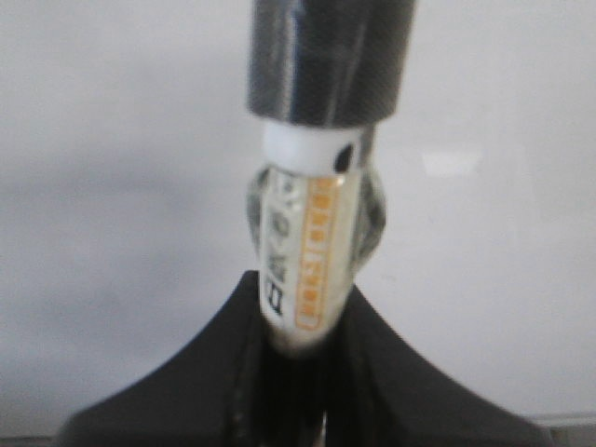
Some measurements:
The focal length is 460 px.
Q: How far back from the lens is the surface at 213,182, in inches?
A: 8.3 in
Q: Where in the image do you see a marker, and how far from the camera (in inches)?
A: 311,250, 3.4 in
